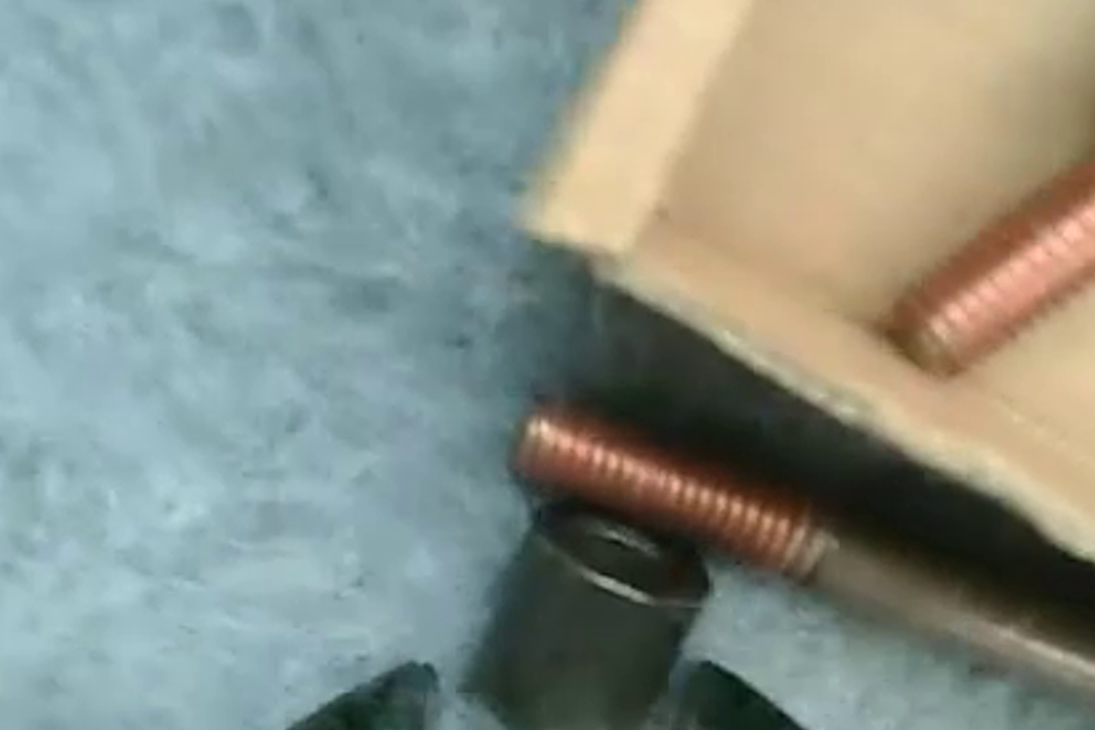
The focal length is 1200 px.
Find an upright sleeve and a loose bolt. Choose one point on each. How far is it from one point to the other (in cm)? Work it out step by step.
Upright sleeve: at (592, 614), depth: about 10.8 cm
Loose bolt: at (925, 600), depth: about 11.0 cm
Offset across the image: about 3.1 cm
Depth offset = 11.0 - 10.8 = 0.2 cm
Distance = sqrt(offset across the image^2 + depth offset^2) = sqrt(3.1^2 + 0.2^2) = 3.1 cm
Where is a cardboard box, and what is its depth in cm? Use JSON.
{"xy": [819, 27], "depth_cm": 10.1}
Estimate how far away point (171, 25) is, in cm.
10.4
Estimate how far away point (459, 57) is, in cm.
10.4
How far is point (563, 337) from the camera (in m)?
0.111
